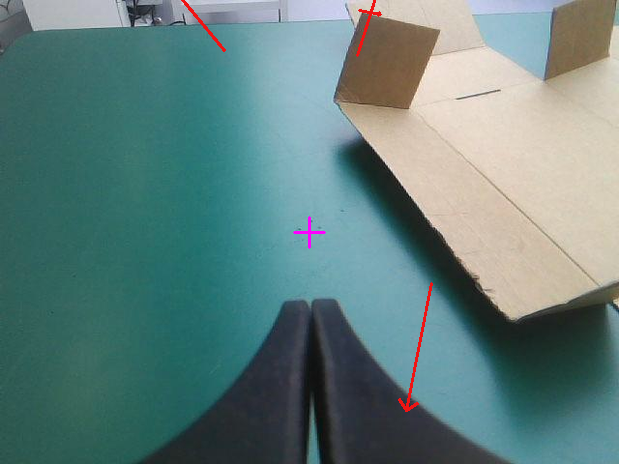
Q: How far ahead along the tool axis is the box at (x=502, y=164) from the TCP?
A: Roughly 0.311m
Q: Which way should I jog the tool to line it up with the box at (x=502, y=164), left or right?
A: Right
